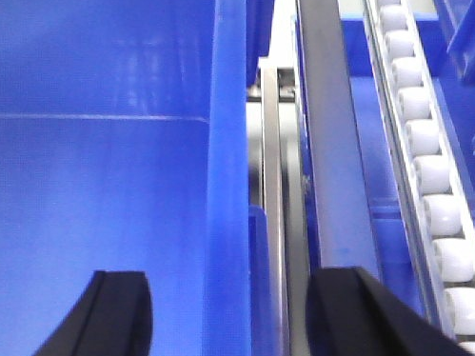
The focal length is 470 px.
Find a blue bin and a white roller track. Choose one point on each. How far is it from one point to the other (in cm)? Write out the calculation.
Blue bin: pixel (65, 198), depth ≈ 34.4 cm
White roller track: pixel (425, 169), depth ≈ 35.8 cm
Gap across the image ≈ 26.8 cm
Depth gap = 35.8 - 34.4 = 1.4 cm
Straight-line distance = sqrt(gap across the image^2 + depth gap^2) = sqrt(26.8^2 + 1.4^2) = 26.8 cm
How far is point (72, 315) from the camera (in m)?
0.09
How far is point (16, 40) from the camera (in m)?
0.32
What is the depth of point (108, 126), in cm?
37.8
